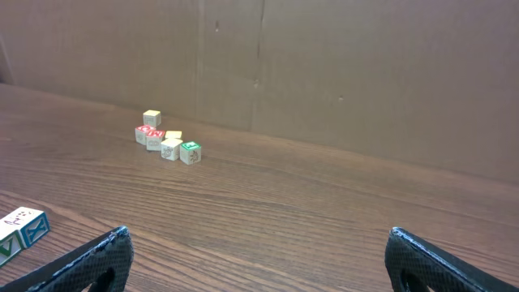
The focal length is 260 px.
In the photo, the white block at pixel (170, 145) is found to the left of the gripper.
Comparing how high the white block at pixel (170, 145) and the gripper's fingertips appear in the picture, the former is higher.
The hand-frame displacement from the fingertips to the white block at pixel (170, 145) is 16.1 cm left, 13.1 cm down and 36.6 cm forward.
